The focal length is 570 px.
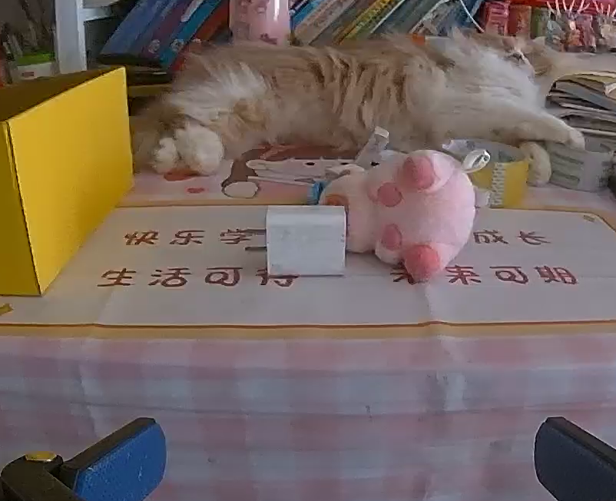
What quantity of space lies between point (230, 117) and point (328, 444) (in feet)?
1.34

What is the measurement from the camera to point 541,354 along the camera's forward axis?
0.30 meters

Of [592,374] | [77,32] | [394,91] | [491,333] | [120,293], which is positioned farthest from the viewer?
[77,32]

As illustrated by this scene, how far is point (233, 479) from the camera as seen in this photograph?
1.065 ft

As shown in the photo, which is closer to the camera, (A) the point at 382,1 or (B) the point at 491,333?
(B) the point at 491,333

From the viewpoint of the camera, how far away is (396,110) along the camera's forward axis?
62.2 centimetres

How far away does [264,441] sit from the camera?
309 millimetres

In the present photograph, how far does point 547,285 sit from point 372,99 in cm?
33.2

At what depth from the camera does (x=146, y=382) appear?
296 mm

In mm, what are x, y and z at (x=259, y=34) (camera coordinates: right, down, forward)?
(-71, -306, 773)

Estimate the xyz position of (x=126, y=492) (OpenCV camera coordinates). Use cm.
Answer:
(-3.5, 4.5, 9.9)

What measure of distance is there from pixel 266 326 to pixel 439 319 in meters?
0.10

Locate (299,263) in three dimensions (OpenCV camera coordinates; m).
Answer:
(-0.006, 0.009, 0.369)

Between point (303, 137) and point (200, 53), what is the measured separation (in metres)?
0.18

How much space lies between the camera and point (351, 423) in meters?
0.30

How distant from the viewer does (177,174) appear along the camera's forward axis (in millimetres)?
563

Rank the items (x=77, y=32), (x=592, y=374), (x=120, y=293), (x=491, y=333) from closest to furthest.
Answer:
(x=592, y=374) → (x=491, y=333) → (x=120, y=293) → (x=77, y=32)

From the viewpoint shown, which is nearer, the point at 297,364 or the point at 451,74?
the point at 297,364

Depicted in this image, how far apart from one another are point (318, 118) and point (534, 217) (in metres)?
0.27

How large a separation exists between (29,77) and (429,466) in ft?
2.91

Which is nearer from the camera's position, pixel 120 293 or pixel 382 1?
pixel 120 293

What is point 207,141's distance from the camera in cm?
57.2

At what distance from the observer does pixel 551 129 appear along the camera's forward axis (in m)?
0.55
